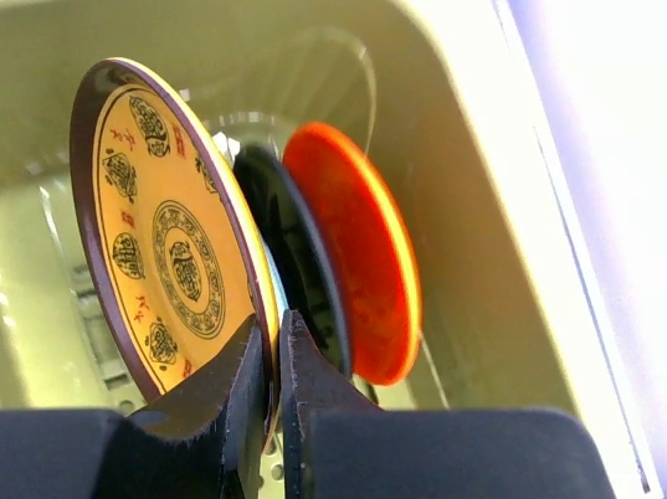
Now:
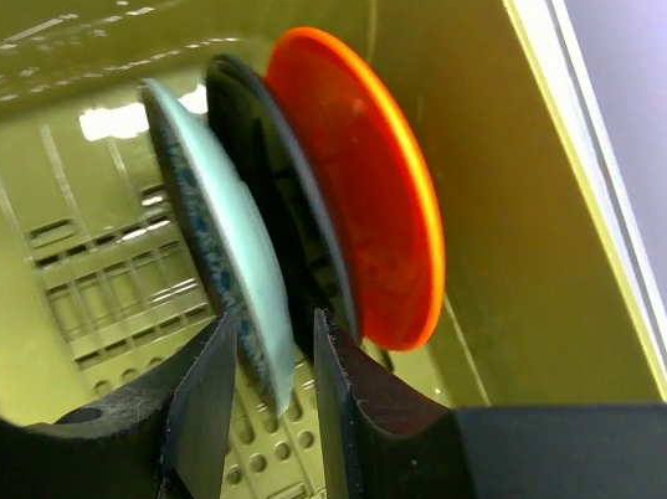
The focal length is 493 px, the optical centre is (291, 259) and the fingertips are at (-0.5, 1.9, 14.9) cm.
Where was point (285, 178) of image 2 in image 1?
[293, 233]
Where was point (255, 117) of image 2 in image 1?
[272, 193]
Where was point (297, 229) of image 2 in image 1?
[301, 277]
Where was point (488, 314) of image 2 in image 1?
[462, 360]
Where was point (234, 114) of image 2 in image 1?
[256, 191]
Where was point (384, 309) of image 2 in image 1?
[372, 350]
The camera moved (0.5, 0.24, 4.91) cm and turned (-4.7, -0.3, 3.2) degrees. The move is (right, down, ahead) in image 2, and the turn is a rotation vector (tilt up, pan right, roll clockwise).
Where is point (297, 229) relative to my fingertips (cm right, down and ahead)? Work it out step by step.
In image 1: (301, 277)
Lens distortion: small
Without the rotation = (301, 277) rotated by (4.7, 0.3, -3.2) degrees = (303, 236)
Disparity in y = 236 − 229 = 7 px, too small to triangulate
Estimated depth ≈ 17.2 cm
Right of the camera = (x − centre x) × depth / focal length = (297 − 291) × 17.2 / 493 = 0.2 cm
Down from the camera = (y − centre y) × depth / focal length = (229 − 259) × 17.2 / 493 = -1.0 cm
From the fingertips = (right, down, depth) − fingertips = (0.2, -1.0, 17.2) − (-0.5, 1.9, 14.9) = (0.7, -2.9, 2.3) cm
Would closing now pinch that exact spot? no
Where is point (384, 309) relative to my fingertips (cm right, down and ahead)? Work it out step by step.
In image 1: (372, 350)
Lens distortion: small
Without the rotation = (372, 350) rotated by (4.7, 0.3, -3.2) degrees = (378, 304)
Disparity in x = 378 − 384 = -6 px, too small to triangulate
Estimated depth ≈ 20.5 cm
Right of the camera = (x − centre x) × depth / focal length = (384 − 291) × 20.5 / 493 = 3.9 cm
Down from the camera = (y − centre y) × depth / focal length = (309 − 259) × 20.5 / 493 = 2.1 cm
From the fingertips = (right, down, depth) − fingertips = (3.9, 2.1, 20.5) − (-0.5, 1.9, 14.9) = (4.4, 0.2, 5.6) cm
Would closing now pinch that exact spot? no
